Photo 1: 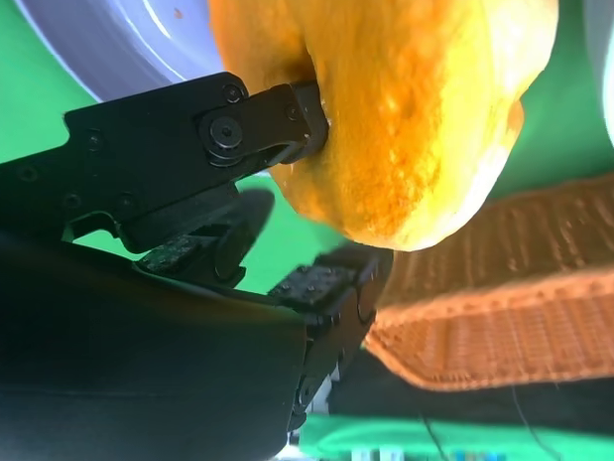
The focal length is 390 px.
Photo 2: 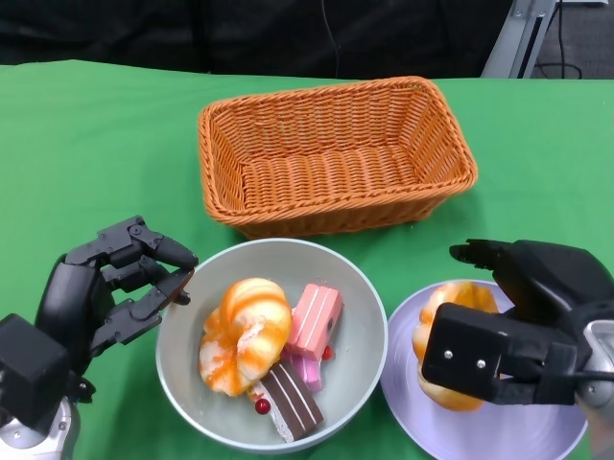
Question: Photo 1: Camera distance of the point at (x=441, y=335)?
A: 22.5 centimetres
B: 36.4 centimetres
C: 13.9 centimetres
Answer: B

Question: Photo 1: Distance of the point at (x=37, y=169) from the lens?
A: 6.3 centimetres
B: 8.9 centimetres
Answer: A

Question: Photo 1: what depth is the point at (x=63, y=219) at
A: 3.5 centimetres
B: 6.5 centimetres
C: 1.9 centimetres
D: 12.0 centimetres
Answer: B

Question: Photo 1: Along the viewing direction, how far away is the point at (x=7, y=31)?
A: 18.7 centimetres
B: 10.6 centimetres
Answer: A

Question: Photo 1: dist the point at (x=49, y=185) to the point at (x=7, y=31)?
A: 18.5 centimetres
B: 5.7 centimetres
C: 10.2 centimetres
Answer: A

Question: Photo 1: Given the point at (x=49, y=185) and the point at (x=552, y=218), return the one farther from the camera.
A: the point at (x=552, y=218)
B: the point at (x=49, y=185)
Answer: A

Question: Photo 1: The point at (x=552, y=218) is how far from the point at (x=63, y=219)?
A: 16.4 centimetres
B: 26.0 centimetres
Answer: B

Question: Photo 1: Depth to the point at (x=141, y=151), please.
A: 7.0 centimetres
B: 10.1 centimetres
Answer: A

